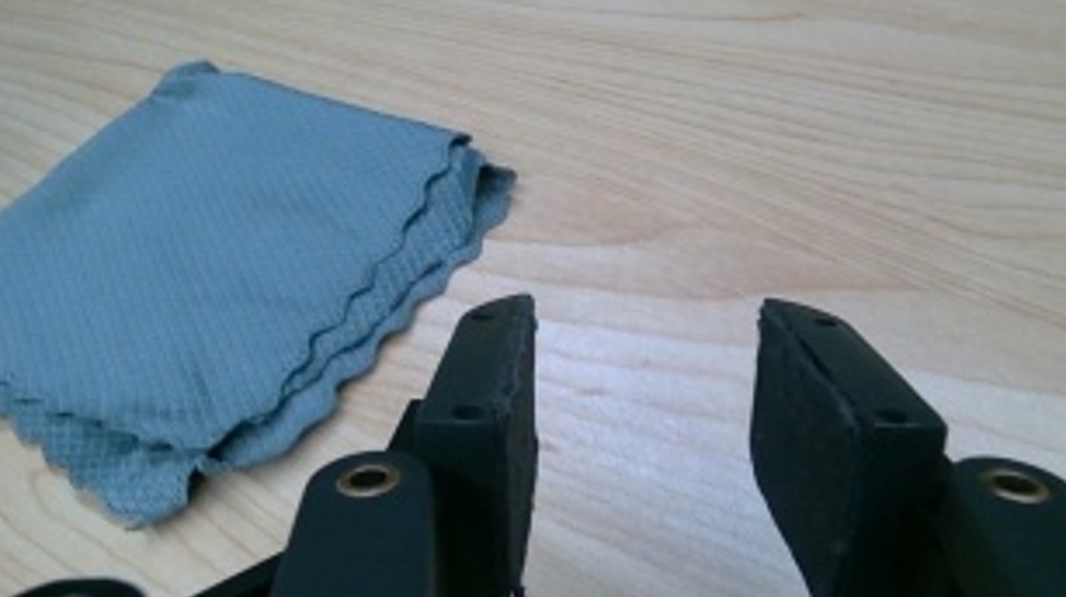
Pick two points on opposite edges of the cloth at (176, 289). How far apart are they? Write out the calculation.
Actual size ≈ 12.3 cm
Opposite edges: (26, 440), (358, 108)
Size in the image = √((358 − 26)² + (440 − 108)²) = 470 px
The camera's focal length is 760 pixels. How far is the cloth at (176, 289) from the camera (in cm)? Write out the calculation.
Distance = focal length × actual size / size in the image = 760 × 12.3 / 470 = 19.9 cm
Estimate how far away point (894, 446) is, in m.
0.072
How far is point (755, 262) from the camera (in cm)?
18.4
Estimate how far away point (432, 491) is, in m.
0.071
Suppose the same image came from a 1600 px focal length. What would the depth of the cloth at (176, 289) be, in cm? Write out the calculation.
Distance = focal length × actual size / size in the image = 1600 × 12.3 / 470 = 41.9 cm
